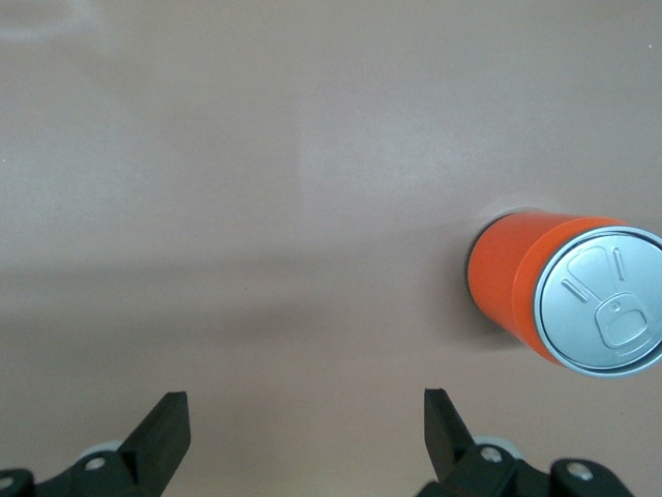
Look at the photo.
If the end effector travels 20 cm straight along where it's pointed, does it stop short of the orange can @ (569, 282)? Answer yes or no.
Yes.
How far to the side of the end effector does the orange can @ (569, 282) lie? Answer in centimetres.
26.3 cm right.
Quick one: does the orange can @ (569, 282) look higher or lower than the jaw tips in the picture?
Higher.
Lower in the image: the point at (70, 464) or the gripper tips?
The point at (70, 464).
